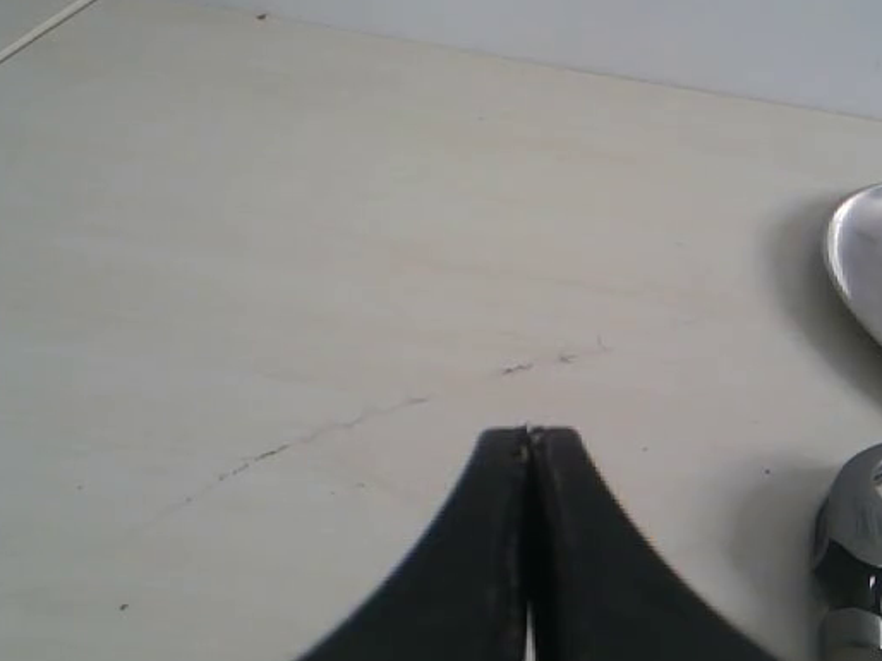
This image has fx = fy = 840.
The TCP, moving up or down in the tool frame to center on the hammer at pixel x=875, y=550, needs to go 12.5 cm down.
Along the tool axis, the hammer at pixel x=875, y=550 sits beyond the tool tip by 14.1 cm.
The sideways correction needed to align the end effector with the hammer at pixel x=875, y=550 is 12.0 cm to the right.
